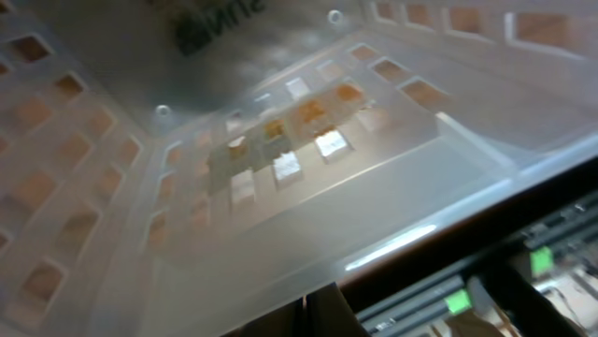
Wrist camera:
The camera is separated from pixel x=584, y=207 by 8 in.
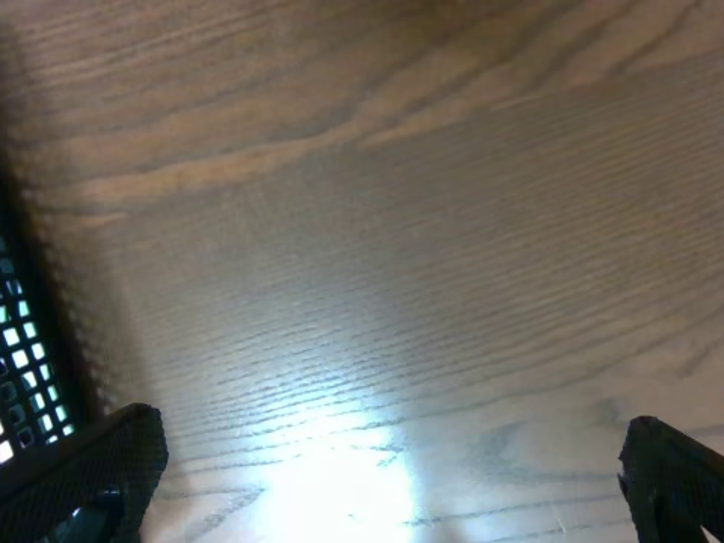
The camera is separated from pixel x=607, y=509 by 11 in.
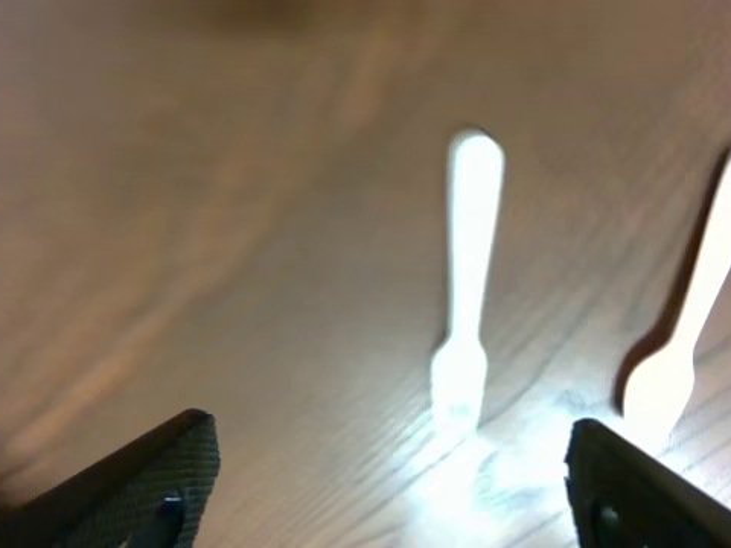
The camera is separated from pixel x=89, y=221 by 11 in.
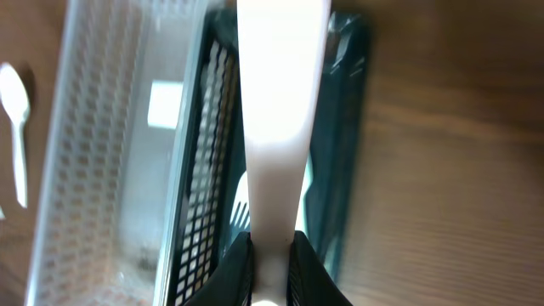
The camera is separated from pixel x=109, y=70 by 11 in.
